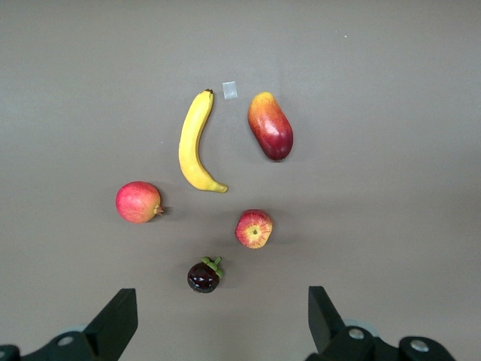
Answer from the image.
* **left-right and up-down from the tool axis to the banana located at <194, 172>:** 0.079 metres left; 0.050 metres up
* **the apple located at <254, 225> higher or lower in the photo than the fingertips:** higher
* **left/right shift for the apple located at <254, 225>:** 0.030 metres right
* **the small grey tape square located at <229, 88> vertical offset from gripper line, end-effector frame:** 0.205 metres up
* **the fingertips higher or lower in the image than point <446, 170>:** lower
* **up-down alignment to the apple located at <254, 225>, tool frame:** 0.041 metres down
